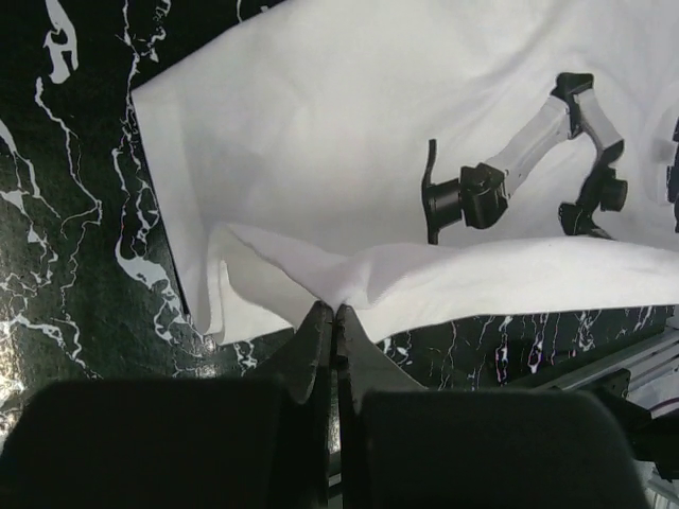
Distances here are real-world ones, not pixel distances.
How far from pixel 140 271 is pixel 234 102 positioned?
0.376 ft

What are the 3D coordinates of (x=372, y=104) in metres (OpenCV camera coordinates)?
(0.023, -0.110, 0.295)

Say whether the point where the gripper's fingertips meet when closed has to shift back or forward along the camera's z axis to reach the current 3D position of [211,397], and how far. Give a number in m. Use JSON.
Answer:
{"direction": "back", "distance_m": 0.116}

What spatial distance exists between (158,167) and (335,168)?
0.116 meters

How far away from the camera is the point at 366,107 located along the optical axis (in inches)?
11.54

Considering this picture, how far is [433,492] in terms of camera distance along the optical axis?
2.9 cm

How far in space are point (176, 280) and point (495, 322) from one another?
0.320m

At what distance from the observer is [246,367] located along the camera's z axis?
0.946 feet

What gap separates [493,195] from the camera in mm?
375

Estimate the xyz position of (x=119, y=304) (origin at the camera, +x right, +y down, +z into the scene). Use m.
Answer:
(-0.128, 0.027, 0.237)

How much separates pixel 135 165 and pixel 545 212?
1.224ft

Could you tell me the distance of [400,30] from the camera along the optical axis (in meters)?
0.294

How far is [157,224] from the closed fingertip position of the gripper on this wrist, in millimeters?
143

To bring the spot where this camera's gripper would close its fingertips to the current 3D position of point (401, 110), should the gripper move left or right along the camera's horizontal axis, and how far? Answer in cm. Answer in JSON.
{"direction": "right", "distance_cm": 4.7}

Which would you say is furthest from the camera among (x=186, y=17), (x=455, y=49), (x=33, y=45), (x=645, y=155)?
(x=645, y=155)

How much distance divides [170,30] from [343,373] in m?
0.222

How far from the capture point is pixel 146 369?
0.829 ft

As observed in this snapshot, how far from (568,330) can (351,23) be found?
438 millimetres

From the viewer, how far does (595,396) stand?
0.548 meters

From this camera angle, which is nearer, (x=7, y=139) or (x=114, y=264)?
(x=7, y=139)

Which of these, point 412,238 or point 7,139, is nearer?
point 7,139

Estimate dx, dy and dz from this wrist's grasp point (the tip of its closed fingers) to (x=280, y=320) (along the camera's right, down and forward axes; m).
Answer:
(-0.040, 0.023, 0.135)

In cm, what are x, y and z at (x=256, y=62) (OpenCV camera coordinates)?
(-5.1, -11.8, 24.8)

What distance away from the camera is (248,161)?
25.8 cm

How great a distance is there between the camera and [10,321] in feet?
0.692

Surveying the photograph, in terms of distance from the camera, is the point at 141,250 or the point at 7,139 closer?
the point at 7,139

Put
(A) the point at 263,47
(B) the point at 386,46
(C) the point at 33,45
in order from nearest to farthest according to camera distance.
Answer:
1. (C) the point at 33,45
2. (A) the point at 263,47
3. (B) the point at 386,46
